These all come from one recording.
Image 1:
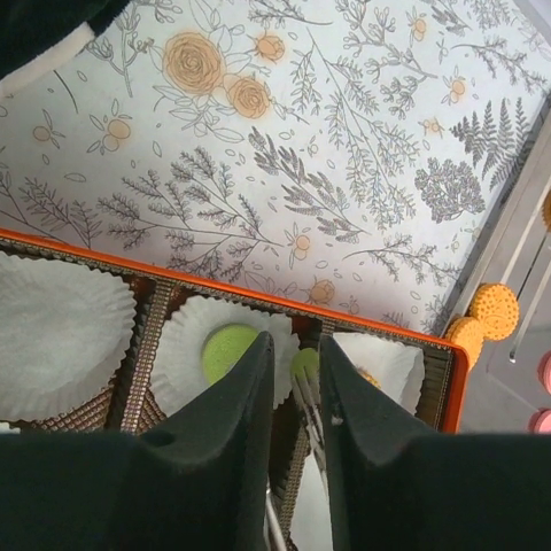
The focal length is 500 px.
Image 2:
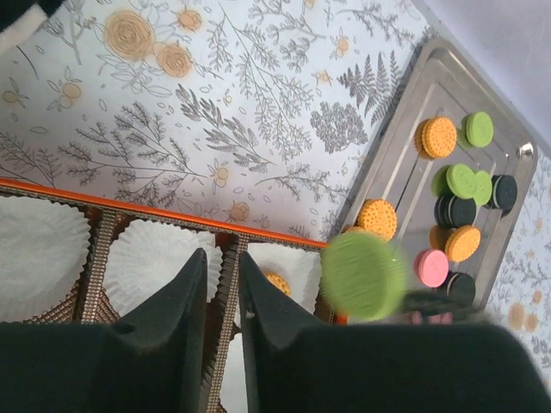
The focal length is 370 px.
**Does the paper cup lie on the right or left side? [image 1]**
left

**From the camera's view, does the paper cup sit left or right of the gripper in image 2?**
left

